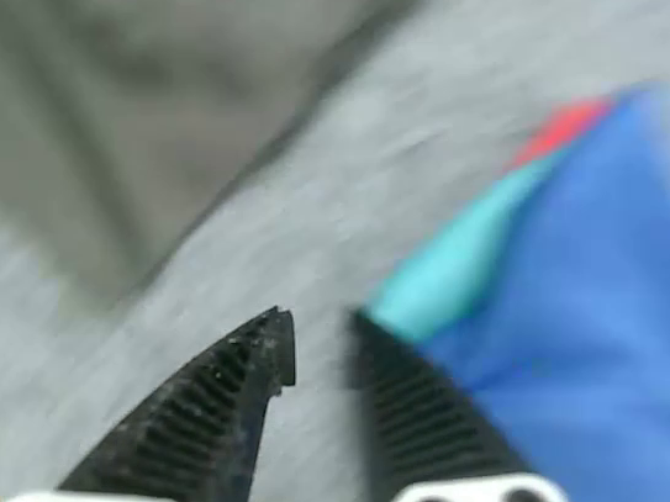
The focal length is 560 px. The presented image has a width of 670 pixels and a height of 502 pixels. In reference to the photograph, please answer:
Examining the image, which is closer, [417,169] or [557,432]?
[557,432]

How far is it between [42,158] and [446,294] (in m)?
0.14

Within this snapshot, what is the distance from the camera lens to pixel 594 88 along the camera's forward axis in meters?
0.26

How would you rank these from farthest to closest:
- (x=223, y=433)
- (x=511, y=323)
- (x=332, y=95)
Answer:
(x=332, y=95) → (x=511, y=323) → (x=223, y=433)

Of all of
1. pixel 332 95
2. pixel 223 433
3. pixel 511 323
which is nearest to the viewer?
pixel 223 433

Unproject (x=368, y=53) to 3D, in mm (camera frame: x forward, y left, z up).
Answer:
(216, -13, 76)

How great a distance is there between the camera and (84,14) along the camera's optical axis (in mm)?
183

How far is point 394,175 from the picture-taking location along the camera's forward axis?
23.0cm

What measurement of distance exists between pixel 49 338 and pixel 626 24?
27.3 centimetres

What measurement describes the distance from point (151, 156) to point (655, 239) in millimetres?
188

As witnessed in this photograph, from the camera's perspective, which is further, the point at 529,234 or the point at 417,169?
the point at 417,169

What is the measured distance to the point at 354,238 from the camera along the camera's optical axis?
22.9 cm

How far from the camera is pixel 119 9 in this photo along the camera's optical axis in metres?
0.19

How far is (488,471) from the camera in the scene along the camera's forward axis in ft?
0.28

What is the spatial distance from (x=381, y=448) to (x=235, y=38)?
158mm

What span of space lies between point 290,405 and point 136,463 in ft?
0.51

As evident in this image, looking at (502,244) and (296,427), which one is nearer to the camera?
(502,244)

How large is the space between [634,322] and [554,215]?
0.05 metres

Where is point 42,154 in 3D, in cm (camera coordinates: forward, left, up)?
(18.7, 9.8, 3.2)

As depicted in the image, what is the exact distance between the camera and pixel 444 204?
0.24 metres

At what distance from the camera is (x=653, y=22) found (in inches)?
10.20

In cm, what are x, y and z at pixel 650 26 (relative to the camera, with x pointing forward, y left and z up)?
(25.9, -14.5, 10.3)

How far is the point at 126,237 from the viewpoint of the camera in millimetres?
200
